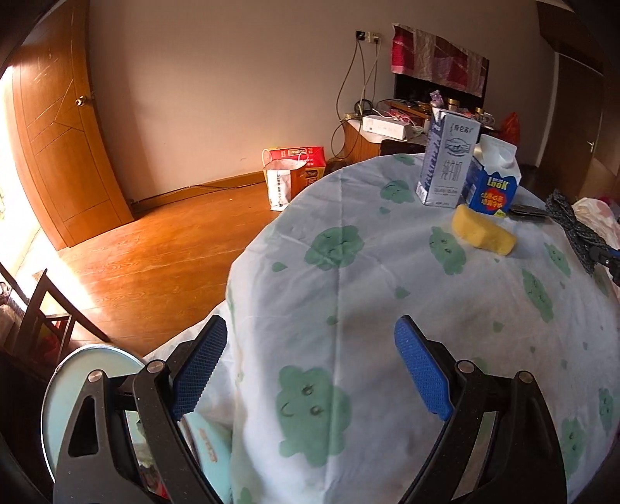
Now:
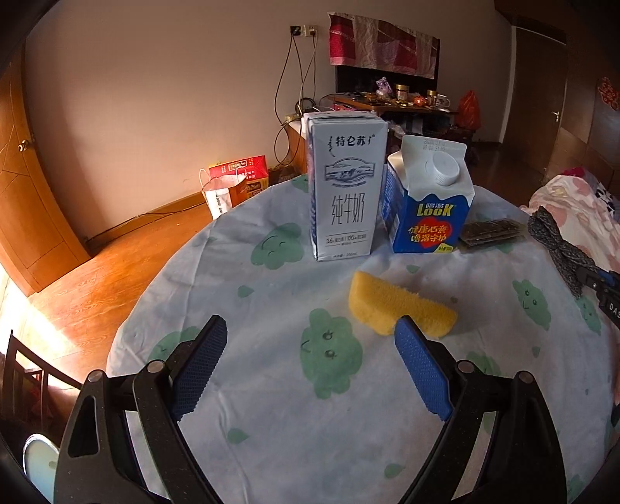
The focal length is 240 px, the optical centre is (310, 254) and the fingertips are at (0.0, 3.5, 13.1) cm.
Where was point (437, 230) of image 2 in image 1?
[497, 198]
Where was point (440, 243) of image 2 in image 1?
[498, 209]
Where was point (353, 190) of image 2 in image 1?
[456, 159]
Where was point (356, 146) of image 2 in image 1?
[463, 132]
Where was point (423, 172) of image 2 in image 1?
[493, 157]
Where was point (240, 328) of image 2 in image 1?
[388, 229]
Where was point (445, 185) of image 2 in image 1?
[505, 167]
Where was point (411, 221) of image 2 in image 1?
[483, 188]
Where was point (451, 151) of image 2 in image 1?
[508, 148]
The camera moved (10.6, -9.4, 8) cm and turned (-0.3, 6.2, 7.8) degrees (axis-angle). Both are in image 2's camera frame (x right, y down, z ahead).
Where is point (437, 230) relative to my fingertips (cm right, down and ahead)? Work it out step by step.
Match in image 1: (497, 198)
Lens distortion: too large to triangulate
Depth ~ 21.2 cm
Right of the camera ~ 12.6 cm
Down from the camera ~ -2.4 cm
From the fingertips = (right, down, depth) - fingertips = (12.6, -2.4, 21.2) - (0.0, 3.5, 13.1) = (12.6, -5.9, 8.1) cm
Would the fingertips close on that exact spot? no
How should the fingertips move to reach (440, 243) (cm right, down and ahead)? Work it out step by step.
Match in image 1: (498, 209)
Lens distortion: too large to triangulate
Depth ~ 22.2 cm
Right of the camera ~ 13.5 cm
Down from the camera ~ -1.2 cm
From the fingertips = (right, down, depth) - fingertips = (13.5, -1.2, 22.2) - (0.0, 3.5, 13.1) = (13.5, -4.7, 9.1) cm
Would the fingertips close on that exact spot? no
